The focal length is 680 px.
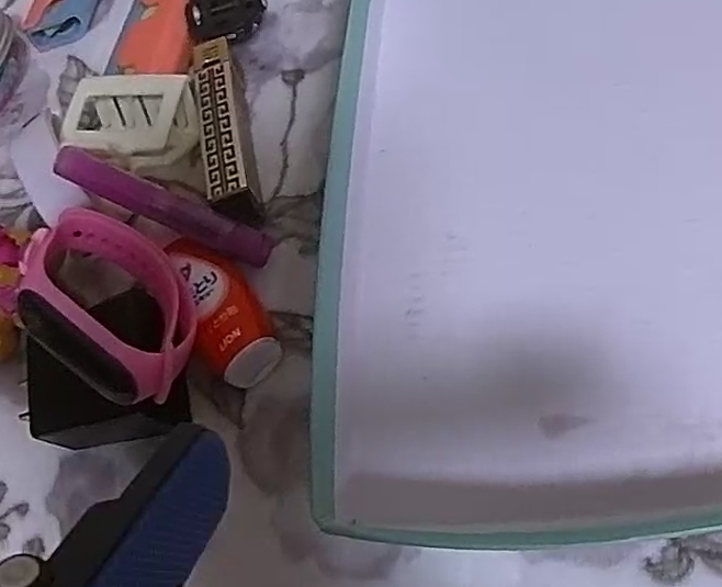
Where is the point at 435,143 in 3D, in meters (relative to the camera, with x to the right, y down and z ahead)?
(0.025, -0.053, 0.233)

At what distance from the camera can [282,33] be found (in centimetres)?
27.9

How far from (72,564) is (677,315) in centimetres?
17.6

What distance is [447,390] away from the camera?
199 mm

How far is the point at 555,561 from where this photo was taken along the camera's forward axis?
0.174m

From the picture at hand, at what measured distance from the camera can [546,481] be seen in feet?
0.595

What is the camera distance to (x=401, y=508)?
18.9 centimetres

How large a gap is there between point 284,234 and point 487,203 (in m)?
0.072

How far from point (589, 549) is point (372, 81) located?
18.0cm

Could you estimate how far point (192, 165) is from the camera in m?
0.261

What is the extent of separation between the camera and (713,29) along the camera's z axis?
225 millimetres

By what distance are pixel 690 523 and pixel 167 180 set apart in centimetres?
21.8

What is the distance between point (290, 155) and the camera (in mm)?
250

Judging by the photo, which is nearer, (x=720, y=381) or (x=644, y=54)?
(x=720, y=381)

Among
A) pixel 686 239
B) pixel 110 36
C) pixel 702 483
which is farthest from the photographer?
pixel 110 36

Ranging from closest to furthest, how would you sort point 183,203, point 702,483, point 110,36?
point 702,483 → point 183,203 → point 110,36

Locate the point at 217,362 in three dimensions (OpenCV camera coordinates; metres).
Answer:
(-0.044, 0.021, 0.204)

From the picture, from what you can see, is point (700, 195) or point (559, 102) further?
point (559, 102)

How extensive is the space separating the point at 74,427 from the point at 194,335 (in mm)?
52

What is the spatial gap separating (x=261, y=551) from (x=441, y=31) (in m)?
0.201

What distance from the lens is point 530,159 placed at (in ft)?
0.726

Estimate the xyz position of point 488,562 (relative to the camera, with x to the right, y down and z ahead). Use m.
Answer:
(0.033, 0.076, 0.178)

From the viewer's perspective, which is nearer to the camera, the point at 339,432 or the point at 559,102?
the point at 339,432
